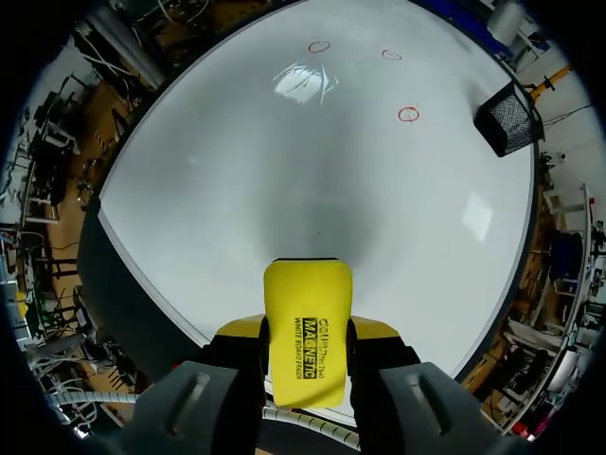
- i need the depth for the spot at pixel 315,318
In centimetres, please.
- 9.2 centimetres.
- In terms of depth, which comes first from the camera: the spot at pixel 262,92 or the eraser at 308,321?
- The eraser at 308,321.
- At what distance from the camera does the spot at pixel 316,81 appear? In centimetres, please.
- 18.3 centimetres.
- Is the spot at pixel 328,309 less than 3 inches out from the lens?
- No.
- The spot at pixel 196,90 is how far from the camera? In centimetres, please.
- 18.4 centimetres.
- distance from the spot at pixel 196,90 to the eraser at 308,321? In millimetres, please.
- 290 millimetres.
